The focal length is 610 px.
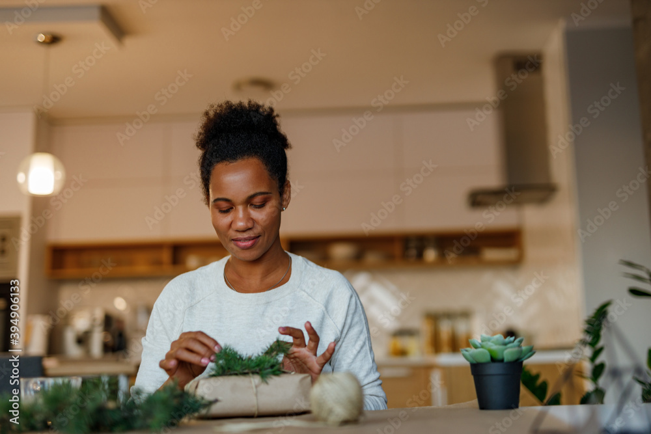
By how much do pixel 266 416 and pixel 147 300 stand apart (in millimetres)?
4224

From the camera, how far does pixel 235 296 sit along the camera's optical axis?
4.62 ft

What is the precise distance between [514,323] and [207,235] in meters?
2.46

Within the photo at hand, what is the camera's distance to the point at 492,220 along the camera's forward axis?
181 inches

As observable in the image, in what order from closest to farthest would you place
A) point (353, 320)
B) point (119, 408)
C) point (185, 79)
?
point (119, 408), point (353, 320), point (185, 79)

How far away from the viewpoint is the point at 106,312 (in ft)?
15.9

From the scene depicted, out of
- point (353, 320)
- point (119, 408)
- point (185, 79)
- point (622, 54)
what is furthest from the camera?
point (185, 79)

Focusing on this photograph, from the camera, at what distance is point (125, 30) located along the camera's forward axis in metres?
3.49

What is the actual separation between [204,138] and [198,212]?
3.35 metres

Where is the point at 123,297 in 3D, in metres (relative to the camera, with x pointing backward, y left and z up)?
(-4.98, 1.64, -0.65)

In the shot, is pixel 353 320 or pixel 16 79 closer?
pixel 353 320

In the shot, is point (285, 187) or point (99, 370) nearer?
point (285, 187)

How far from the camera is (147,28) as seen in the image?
3459 millimetres

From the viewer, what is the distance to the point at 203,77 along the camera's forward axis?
415cm

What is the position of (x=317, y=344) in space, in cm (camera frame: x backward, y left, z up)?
(-114, 2, -24)

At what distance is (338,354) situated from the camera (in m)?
1.38

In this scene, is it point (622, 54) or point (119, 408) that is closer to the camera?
point (119, 408)

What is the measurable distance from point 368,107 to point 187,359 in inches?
155

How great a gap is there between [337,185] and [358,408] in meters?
3.90

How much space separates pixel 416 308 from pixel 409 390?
3.13ft

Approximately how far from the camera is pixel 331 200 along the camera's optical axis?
15.5 feet

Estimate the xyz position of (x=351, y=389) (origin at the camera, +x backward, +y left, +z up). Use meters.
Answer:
(-0.88, -0.04, -0.25)

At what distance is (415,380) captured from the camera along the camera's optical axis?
4.01 meters
